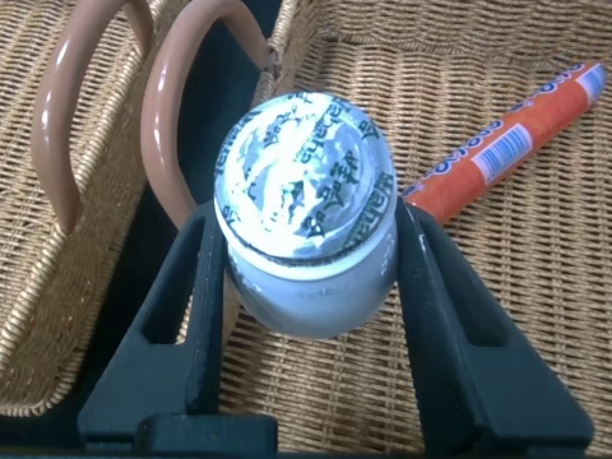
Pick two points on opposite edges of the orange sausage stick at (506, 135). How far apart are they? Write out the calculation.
Real size ≈ 2.8 cm
Opposite edges: (495, 121), (524, 158)
Apparent size = √((524 − 495)² + (158 − 121)²) = 47 px
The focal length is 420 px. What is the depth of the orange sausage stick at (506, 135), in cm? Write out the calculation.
Distance = focal length × real size ÷ apparent size = 420 × 2.8 ÷ 47 = 25.0 cm
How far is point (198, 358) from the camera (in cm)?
7.4
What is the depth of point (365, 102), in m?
0.29
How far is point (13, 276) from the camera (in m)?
0.25
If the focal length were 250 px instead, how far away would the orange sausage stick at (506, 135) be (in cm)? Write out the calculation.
Distance = focal length × real size ÷ apparent size = 250 × 2.8 ÷ 47 = 14.9 cm
